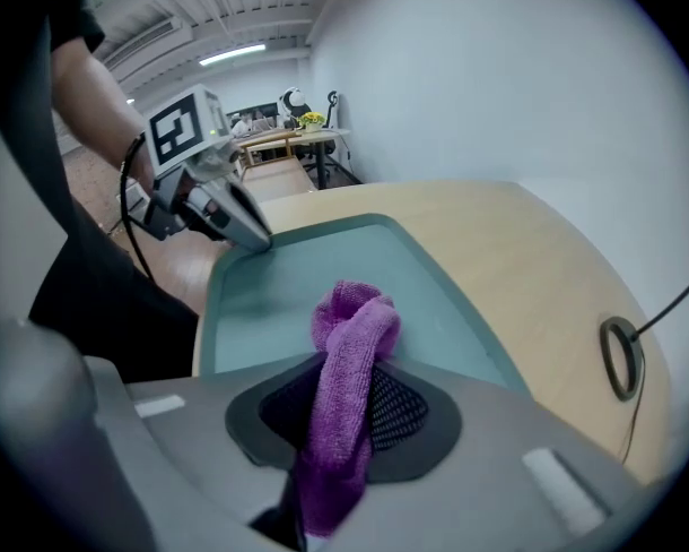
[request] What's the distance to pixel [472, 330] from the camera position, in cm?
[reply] Roughly 13.4cm.
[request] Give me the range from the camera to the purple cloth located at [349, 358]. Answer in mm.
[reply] Roughly 87mm.
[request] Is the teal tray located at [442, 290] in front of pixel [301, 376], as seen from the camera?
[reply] No.
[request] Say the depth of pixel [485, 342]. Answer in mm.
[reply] Roughly 123mm.
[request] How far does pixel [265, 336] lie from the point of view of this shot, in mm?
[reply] Roughly 137mm.
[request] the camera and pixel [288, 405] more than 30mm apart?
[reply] Yes.
